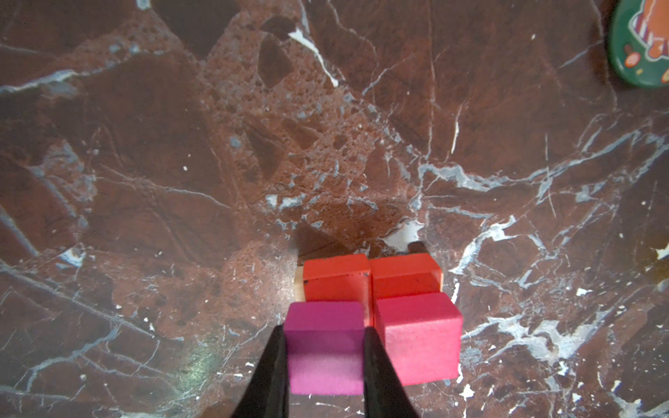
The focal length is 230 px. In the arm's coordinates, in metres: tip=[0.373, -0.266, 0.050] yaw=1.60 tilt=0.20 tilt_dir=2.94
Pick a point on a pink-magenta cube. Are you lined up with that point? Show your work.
Pink-magenta cube: pixel (324, 327)
Where the gripper would land: (331, 344)
Offset right in the image ≈ -0.003 m
Offset up in the image ≈ 0.015 m
Image right, in the arm's axes = (cos(yaw), sin(yaw)) = (cos(1.60), sin(1.60)) = (-0.029, 1.000)
Image up, in the arm's axes = (-sin(yaw), cos(yaw)) = (-1.000, -0.029)
Move = offset right * image right + offset up * image up = -0.003 * (-0.029, 1.000) + 0.015 * (-1.000, -0.029) = (-0.015, -0.003) m
New position = tip + move = (0.373, -0.266) + (-0.015, -0.003) = (0.358, -0.269) m
Distance to move = sqrt((-0.015)^2 + (-0.003)^2) = 0.015 m
Lined up (within 0.02 m)? 0.015 < 0.02, so yes
